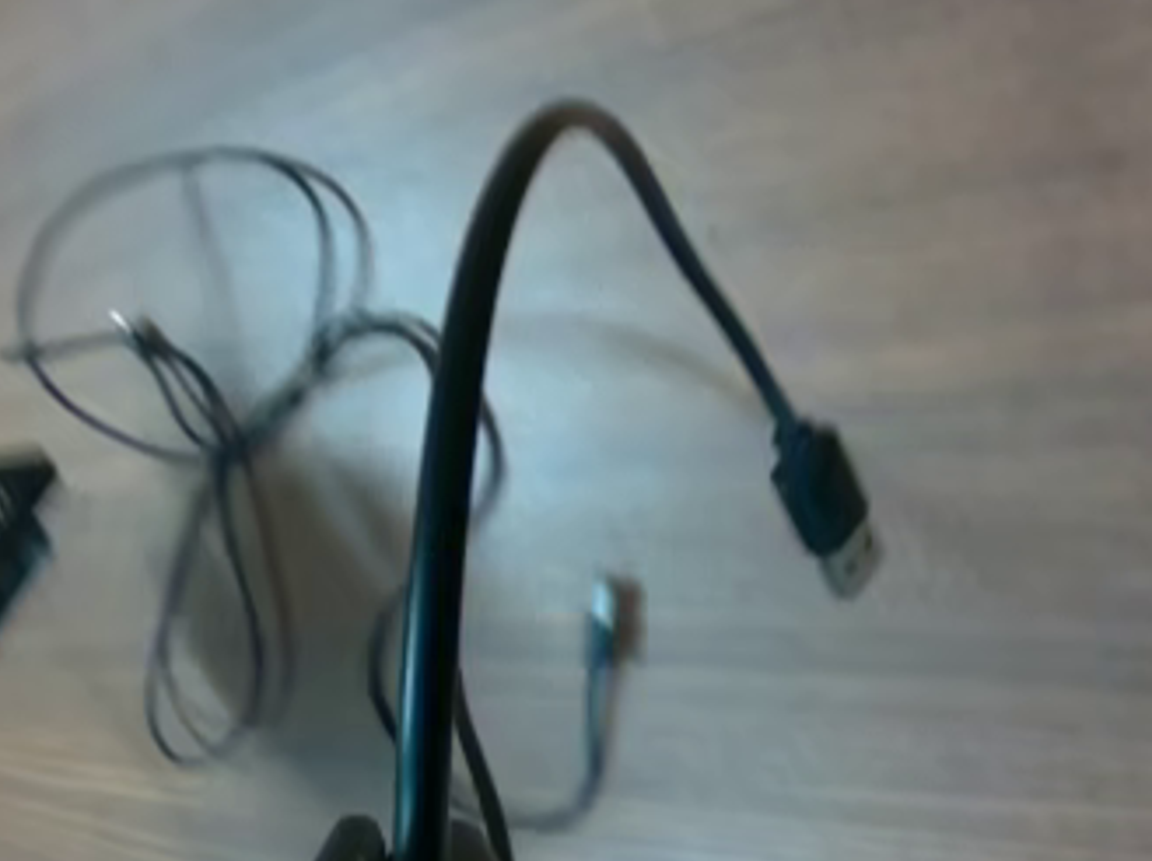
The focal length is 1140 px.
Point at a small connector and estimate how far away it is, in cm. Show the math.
Pixel: (817, 481)
Edges: (792, 426), (861, 587)
Span in the image = √((861 − 792)² + (587 − 426)²) = 175 px
True span ≈ 5.1 cm
Distance from the camera = focal length × true span / span in the image = 1140 × 5.1 / 175 = 33.2 cm
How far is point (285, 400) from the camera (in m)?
0.467
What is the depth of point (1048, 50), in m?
0.296
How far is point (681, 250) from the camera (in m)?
0.359
